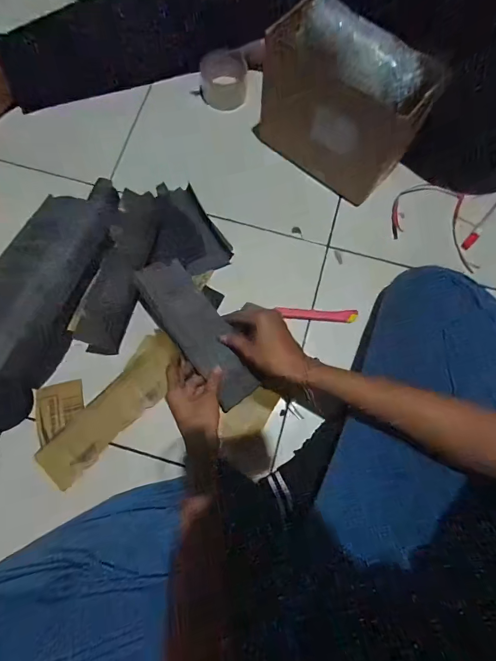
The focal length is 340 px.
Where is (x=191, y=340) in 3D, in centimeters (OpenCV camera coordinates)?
(-7.8, 1.4, 47.1)

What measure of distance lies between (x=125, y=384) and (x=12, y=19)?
82.1 cm

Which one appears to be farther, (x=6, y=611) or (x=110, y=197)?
(x=110, y=197)

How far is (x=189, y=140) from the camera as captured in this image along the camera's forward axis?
0.773 metres

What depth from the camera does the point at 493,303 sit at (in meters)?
0.443

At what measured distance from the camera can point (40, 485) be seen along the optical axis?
0.488 metres

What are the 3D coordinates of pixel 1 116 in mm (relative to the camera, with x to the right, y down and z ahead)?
(-448, -387, 628)

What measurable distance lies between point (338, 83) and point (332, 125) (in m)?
0.054

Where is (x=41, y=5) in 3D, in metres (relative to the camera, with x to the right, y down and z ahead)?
(-0.441, -0.691, 0.743)

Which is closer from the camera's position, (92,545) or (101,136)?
(92,545)

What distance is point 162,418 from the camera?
515mm

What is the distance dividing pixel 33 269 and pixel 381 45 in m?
0.543

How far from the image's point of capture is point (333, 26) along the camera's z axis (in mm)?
449

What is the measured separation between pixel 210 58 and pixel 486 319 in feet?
1.988

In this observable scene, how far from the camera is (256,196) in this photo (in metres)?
0.825

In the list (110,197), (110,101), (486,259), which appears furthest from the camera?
(486,259)

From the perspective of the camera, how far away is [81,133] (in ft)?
2.370

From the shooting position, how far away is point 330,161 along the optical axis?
1.842 ft

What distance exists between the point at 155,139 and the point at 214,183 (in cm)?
15.3

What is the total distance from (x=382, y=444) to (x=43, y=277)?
1.634 ft

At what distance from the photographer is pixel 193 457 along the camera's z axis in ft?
1.313

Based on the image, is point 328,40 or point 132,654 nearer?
point 132,654

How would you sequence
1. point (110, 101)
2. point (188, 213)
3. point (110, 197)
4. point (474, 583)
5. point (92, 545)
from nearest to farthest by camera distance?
point (474, 583)
point (92, 545)
point (110, 197)
point (188, 213)
point (110, 101)
